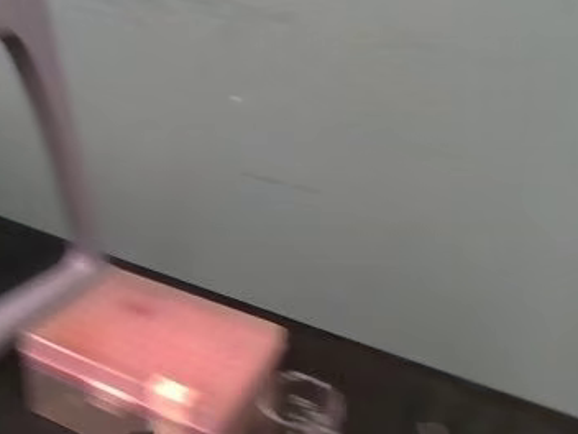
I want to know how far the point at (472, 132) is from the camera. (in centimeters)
64.1
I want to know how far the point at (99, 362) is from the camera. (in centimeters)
31.9
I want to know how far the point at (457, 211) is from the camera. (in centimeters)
67.7
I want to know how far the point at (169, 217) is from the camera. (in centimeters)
82.5
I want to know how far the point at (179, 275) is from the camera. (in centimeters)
85.7
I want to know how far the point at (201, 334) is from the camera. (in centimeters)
35.0
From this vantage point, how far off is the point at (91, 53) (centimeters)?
77.2
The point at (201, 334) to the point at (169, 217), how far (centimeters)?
49.0
